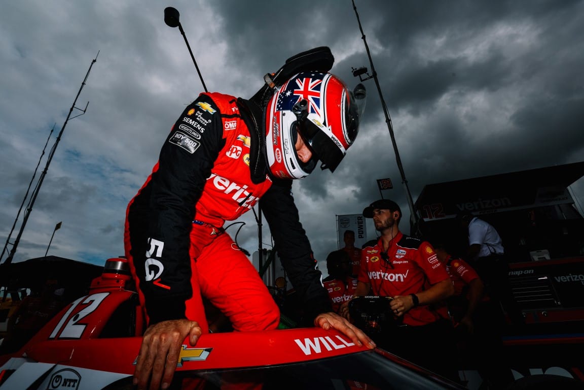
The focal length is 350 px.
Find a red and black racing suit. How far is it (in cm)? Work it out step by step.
Position in the image: (199, 216)
Opposite edges: (198, 98), (236, 329)
Span in pixels = √((236 - 198)² + (329 - 98)²) = 234 px
Actual span ≈ 68.3 cm
Depth = focal length × actual span / span in pixels = 350 × 68.3 / 234 = 102.2 cm
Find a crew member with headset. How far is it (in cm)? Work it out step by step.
Position in the image: (407, 292)
Opposite edges: (373, 202), (444, 376)
Span in pixels = √((444 - 373)² + (376 - 202)²) = 188 px
Actual span ≈ 95.7 cm
Depth = focal length × actual span / span in pixels = 350 × 95.7 / 188 = 178.2 cm
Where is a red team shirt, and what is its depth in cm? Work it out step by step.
Position in the image: (403, 272)
Opposite edges: (368, 242), (440, 316)
Span in pixels = √((440 - 368)² + (316 - 242)²) = 103 px
Actual span ≈ 55.1 cm
Depth = focal length × actual span / span in pixels = 350 × 55.1 / 103 = 187.2 cm
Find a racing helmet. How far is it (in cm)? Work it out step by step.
Position in the image: (311, 122)
Opposite edges: (271, 172), (342, 82)
Span in pixels = √((342 - 271)² + (172 - 82)²) = 115 px
Actual span ≈ 36.3 cm
Depth = focal length × actual span / span in pixels = 350 × 36.3 / 115 = 110.5 cm
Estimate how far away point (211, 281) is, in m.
1.03
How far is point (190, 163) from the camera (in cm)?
86.6
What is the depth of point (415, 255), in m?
1.82
